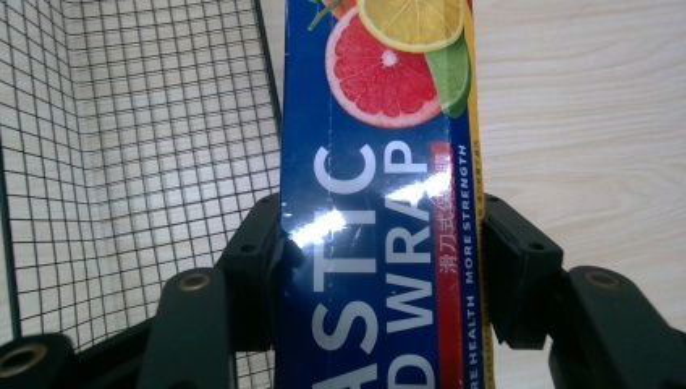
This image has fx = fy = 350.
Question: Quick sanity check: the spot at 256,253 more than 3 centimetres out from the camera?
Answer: Yes.

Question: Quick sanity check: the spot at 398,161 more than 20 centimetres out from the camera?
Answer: No.

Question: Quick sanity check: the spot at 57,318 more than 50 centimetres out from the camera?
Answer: No.

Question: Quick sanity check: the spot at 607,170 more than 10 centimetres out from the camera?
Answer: Yes.

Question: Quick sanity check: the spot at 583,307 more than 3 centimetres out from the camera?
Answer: Yes.

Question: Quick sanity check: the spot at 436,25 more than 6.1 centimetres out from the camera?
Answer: Yes.

